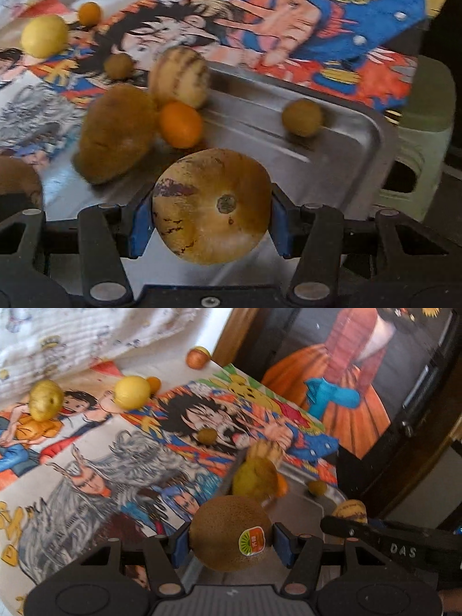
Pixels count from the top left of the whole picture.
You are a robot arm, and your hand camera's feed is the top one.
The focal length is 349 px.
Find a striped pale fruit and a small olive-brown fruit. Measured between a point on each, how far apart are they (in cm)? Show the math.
Striped pale fruit: pixel (179, 77), depth ≈ 24.7 cm
Small olive-brown fruit: pixel (302, 117), depth ≈ 22.1 cm
Difference across the image ≈ 8.7 cm
Depth difference = 24.7 - 22.1 = 2.6 cm
Distance = √(difference across the image² + depth difference²) = √(8.7² + 2.6²) = 9.1 cm
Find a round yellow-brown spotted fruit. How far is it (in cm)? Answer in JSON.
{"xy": [211, 203], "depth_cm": 11.1}
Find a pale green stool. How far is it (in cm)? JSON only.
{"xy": [426, 122], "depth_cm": 56.5}
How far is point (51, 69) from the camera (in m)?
0.36
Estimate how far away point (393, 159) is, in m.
0.18
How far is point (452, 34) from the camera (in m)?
0.65
